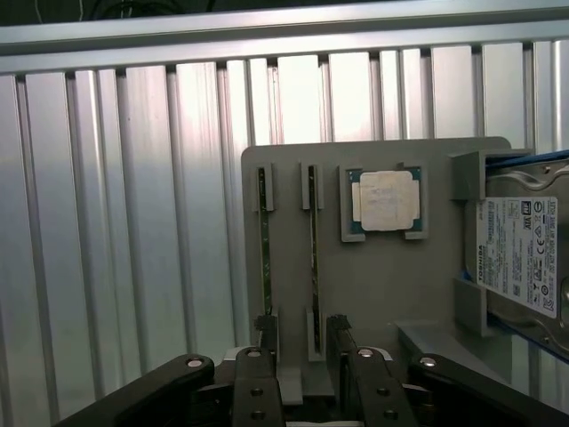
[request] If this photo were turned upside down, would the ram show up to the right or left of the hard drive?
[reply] Right.
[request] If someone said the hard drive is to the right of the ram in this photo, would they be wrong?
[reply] No.
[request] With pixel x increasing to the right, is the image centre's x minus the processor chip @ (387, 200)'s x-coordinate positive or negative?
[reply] Negative.
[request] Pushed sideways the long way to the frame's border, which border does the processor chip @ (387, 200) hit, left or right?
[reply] Left.
